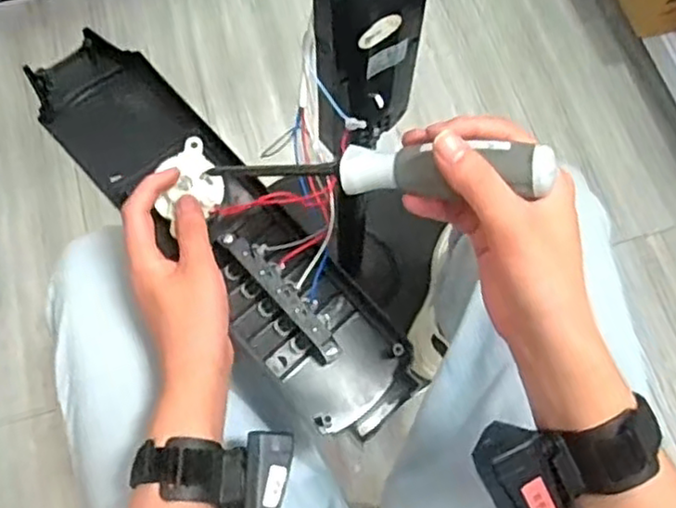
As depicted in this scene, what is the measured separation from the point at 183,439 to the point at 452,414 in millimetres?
252

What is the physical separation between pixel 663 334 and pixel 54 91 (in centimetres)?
102.5

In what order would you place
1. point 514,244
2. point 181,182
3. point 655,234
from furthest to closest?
point 655,234 > point 181,182 > point 514,244

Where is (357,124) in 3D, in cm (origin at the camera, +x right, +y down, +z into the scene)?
(1.5, -9.7, 51.2)

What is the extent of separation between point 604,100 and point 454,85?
0.29 meters

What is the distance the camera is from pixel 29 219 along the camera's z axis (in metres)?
1.22

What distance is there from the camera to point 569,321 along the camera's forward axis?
1.166ft

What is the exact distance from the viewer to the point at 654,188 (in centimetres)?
126.4

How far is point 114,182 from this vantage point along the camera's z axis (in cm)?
51.8

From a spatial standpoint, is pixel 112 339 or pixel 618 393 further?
pixel 112 339

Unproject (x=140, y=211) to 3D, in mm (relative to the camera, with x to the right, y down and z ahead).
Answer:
(-134, -29, 471)

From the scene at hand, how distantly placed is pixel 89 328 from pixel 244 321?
114mm

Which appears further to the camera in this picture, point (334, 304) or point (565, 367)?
point (334, 304)

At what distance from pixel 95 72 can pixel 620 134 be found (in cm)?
107.5

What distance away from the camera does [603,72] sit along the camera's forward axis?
133.0 cm

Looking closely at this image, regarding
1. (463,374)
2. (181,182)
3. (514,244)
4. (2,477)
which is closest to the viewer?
(514,244)

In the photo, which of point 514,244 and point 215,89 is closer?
point 514,244

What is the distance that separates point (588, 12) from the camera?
56.50 inches

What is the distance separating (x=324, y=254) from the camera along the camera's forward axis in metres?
0.50

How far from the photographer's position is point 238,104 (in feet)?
4.26

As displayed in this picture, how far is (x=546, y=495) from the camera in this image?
0.36 meters

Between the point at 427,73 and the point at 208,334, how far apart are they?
3.423ft

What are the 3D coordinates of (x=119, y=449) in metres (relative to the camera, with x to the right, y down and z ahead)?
(-0.149, 0.132, 0.481)
